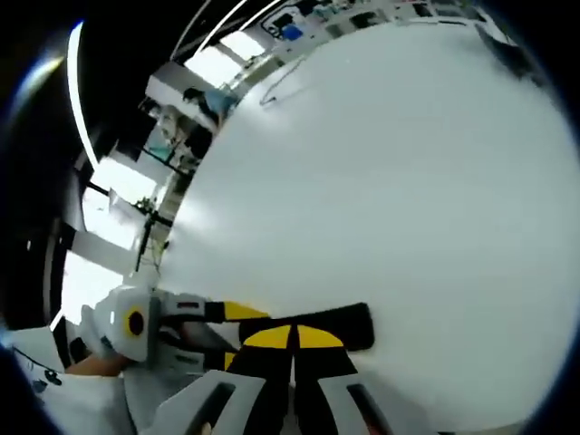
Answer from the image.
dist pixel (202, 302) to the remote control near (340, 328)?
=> Approximately 12.7cm.
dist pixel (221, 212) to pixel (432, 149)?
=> Approximately 38.2cm.
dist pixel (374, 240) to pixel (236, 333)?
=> Approximately 20.1cm.
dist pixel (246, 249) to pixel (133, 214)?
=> Approximately 73.2cm.
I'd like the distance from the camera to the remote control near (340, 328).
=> The camera is 12.7cm from the remote control near (340, 328).
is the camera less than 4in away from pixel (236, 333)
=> no
